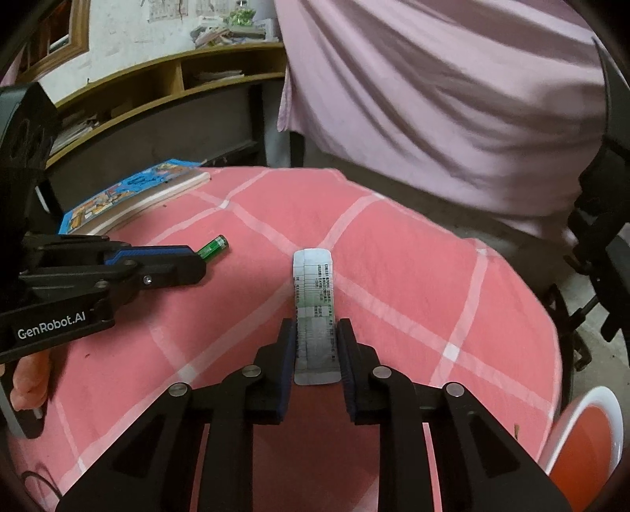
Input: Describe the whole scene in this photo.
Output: A black gripper in the foreground has its two jaws on either side of a narrow, pale strip with printed text, which lies on a cloth-covered surface. At the left, another black gripper marked GenRobot.AI is near a small green cylindrical object, with a colourful book or box behind it. A curved shelf holding papers and a large hanging cloth are in the background.
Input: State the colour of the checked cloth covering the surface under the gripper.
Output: The cloth is pinkish red with paler pink lines.
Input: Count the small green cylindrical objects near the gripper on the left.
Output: There is one small green cylindrical object.
Input: Which is closer to where the photo was taken from, the surface at column 260, row 366 or the silver blister strip located at column 316, row 311?
Output: surface at column 260, row 366
Input: Answer this for the image: the surface at column 395, row 265 closer to the camera than the surface at column 247, row 343?
Output: no
Input: How much distance separates the camera from the surface at column 353, row 177 (centimetres)? Leave out the unit.
Output: 104.0
Input: Measure the silver blister strip located at column 316, row 311 to the surface at column 353, row 177, straight line. Measure in centimetres. Leave out the unit.
Output: 102.1
